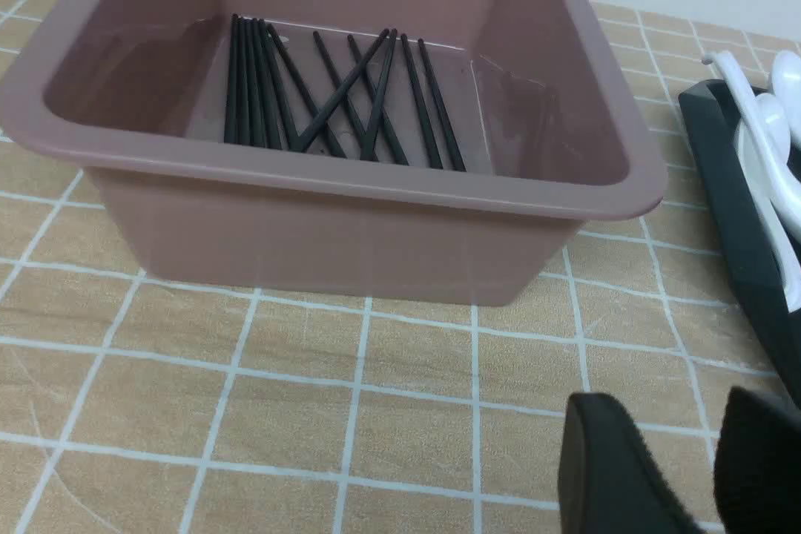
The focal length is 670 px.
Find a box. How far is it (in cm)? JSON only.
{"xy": [348, 230], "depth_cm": 24.9}
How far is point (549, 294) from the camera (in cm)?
32.6
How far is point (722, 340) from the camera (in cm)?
32.7
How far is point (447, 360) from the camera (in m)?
0.29
